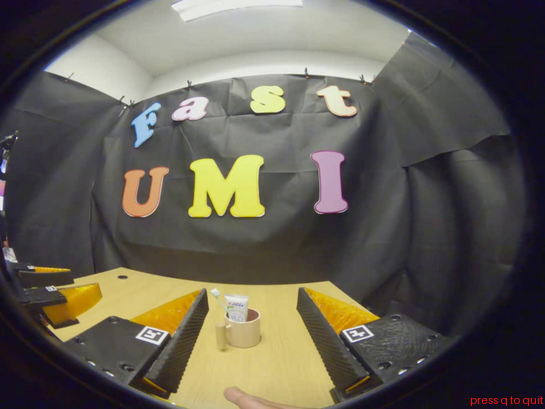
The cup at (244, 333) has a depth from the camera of 0.276 meters.
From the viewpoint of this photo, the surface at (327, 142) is 0.813 meters away.
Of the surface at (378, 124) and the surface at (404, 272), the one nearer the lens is the surface at (404, 272).
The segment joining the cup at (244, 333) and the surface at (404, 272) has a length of 0.838 meters.
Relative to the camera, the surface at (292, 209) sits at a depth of 0.755 meters.
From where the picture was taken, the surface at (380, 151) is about 0.787 meters away.
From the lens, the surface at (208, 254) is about 0.750 meters away.
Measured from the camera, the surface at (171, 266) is 0.753 meters away.
